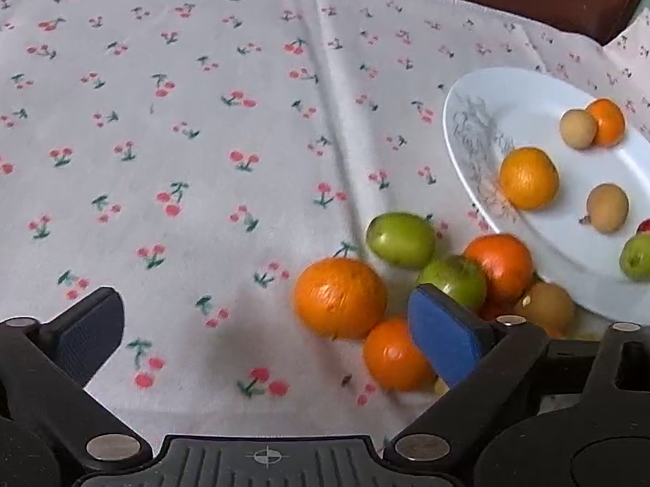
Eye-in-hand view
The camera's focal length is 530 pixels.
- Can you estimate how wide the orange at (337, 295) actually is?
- 3.4 cm
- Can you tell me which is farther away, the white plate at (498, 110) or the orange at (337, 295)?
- the white plate
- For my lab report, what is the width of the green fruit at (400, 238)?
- 3.0 cm
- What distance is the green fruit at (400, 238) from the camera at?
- 21.4 cm
